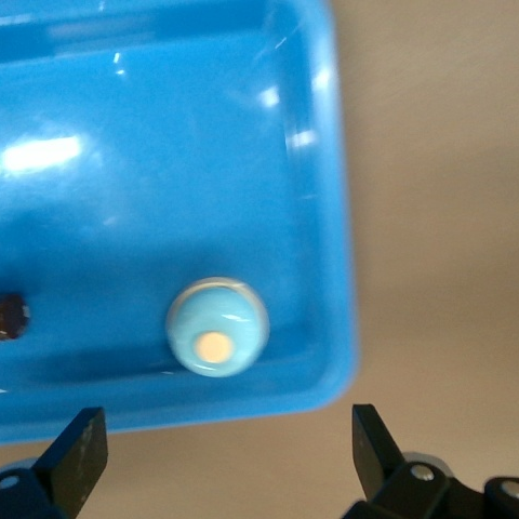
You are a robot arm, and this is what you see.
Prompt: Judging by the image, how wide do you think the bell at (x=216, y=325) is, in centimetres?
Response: 6.6 centimetres

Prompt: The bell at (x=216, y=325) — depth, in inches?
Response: 9.9 inches

